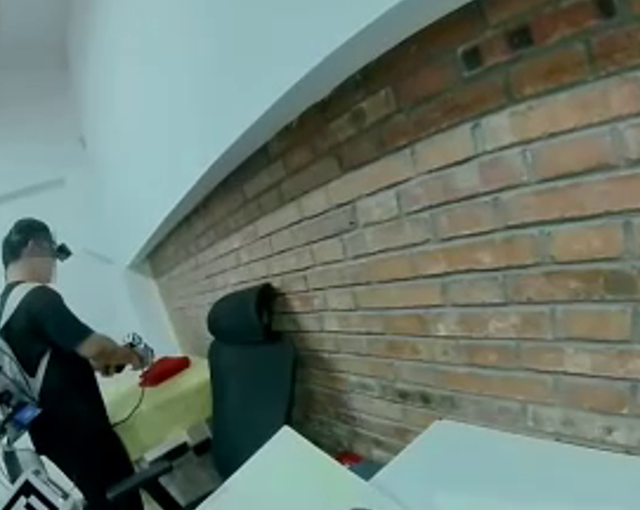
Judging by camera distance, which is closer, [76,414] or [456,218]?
[456,218]

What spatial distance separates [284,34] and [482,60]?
0.315 m

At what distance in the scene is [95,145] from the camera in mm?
2062

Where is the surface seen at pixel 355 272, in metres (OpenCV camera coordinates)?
(0.079, 0.038, 0.802)

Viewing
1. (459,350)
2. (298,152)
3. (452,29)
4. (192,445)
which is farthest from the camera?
(192,445)

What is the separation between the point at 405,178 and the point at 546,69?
29.1cm

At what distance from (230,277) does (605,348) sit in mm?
1194

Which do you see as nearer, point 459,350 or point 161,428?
point 459,350

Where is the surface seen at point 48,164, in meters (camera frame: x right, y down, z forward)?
(-1.855, -0.701, 2.219)

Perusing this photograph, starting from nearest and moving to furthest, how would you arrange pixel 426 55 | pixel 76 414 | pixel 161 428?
pixel 426 55 → pixel 76 414 → pixel 161 428

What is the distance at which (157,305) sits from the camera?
2444 millimetres

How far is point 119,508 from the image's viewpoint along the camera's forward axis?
1.027 meters

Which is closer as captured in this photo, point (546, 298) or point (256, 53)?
point (546, 298)

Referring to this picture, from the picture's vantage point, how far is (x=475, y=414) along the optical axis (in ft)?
2.007

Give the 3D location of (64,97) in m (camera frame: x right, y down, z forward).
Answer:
(-1.837, -1.215, 2.341)

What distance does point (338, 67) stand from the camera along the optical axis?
57.6cm

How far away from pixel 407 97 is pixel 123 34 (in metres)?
1.204

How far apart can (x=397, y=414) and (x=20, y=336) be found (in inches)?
47.41

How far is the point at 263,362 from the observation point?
99.0cm

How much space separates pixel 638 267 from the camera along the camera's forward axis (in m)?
0.369

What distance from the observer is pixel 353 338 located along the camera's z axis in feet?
2.832

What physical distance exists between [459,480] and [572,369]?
0.859ft

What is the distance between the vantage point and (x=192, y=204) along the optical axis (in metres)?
1.268
